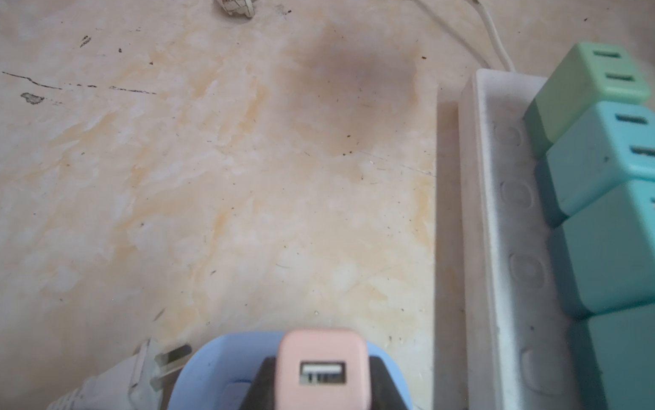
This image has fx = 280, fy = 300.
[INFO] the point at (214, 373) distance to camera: 118 millimeters
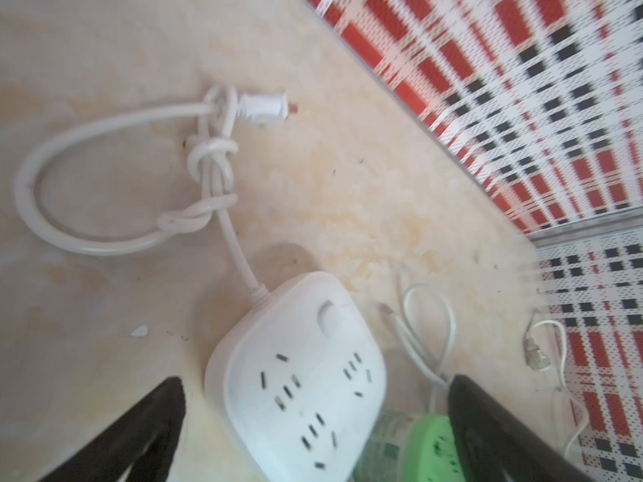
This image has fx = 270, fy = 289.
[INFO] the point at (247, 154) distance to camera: 191 millimeters
